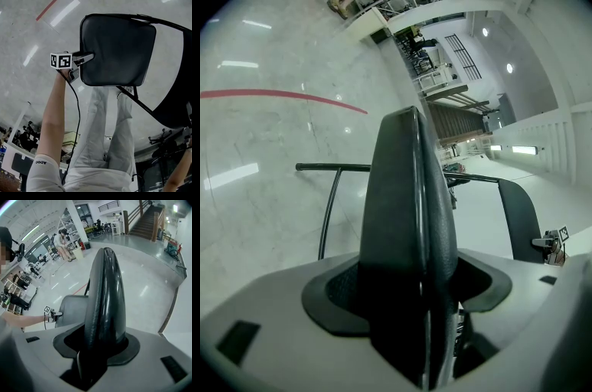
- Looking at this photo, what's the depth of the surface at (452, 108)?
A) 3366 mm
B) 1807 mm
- A
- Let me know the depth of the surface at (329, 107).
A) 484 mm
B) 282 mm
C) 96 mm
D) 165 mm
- A
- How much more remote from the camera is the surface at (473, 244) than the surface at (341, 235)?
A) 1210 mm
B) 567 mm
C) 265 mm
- B
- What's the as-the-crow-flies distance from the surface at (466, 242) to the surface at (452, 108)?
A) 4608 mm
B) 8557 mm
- A
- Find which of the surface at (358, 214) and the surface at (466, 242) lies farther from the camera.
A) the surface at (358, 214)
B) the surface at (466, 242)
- B
